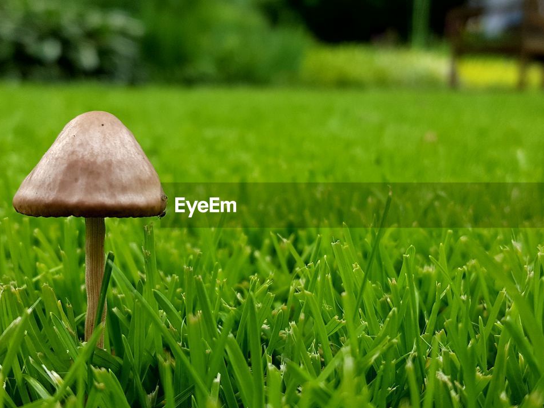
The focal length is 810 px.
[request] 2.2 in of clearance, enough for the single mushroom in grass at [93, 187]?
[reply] yes
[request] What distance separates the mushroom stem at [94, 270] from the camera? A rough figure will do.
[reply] about 9 in
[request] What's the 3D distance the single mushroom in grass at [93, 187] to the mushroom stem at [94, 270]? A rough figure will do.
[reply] about 1 in
